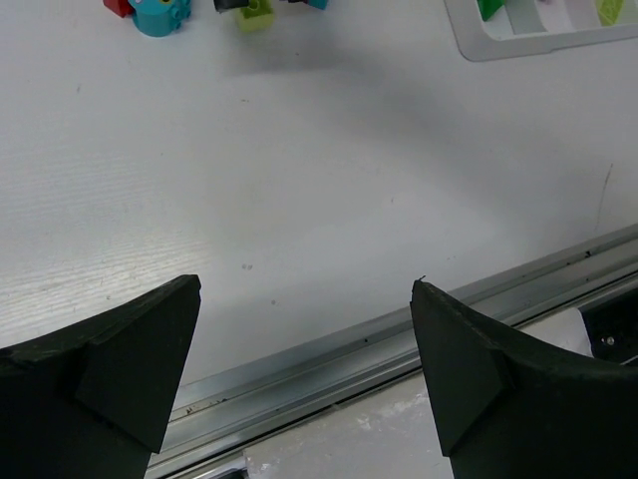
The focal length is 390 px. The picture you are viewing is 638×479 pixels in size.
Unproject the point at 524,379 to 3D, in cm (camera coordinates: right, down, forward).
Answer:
(3.6, 2.4, 6.7)

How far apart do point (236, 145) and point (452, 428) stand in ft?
1.059

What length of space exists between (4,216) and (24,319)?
3.32 inches

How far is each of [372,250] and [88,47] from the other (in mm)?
320

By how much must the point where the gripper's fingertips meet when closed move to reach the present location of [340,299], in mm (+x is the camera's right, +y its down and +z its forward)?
(27, 38, 232)

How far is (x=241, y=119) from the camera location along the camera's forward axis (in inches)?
14.73

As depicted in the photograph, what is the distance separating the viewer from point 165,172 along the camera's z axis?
0.348 meters

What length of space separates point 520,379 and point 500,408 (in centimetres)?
1.2

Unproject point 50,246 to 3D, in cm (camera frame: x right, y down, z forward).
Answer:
(-21.9, 0.3, 31.5)

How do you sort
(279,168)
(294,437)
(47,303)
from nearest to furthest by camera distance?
1. (47,303)
2. (294,437)
3. (279,168)

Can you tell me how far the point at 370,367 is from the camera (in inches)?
15.37

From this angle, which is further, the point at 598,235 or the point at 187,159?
the point at 598,235

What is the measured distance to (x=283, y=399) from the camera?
0.363 m

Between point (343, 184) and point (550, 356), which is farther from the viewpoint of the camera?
point (343, 184)

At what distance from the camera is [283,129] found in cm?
38.5

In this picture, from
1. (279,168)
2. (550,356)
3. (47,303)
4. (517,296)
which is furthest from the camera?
(517,296)

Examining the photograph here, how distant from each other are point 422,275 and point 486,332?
1.071ft

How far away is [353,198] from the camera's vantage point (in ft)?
1.304

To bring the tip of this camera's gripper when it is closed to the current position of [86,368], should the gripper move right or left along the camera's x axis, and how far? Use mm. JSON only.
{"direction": "left", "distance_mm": 41}

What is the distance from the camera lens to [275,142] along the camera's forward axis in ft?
1.251

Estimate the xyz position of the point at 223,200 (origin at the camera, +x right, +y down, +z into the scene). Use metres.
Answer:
(-0.088, -0.040, 0.360)

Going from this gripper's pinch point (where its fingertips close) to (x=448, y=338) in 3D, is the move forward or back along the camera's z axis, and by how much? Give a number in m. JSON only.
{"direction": "back", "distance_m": 0.043}

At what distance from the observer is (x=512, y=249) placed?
448 millimetres

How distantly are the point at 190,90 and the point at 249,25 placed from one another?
0.087m

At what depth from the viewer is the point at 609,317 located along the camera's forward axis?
459 millimetres

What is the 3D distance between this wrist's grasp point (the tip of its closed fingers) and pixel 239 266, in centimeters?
21.8
